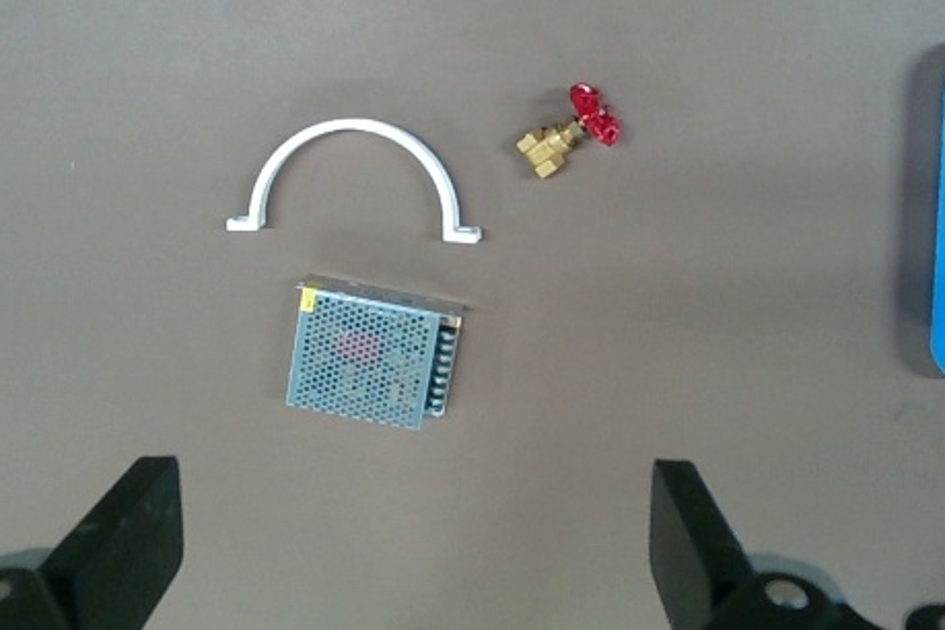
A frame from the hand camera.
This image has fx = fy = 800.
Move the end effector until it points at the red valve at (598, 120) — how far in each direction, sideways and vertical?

Slide 105 millimetres to the right and 85 millimetres up.

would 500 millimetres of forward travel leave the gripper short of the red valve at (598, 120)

No.

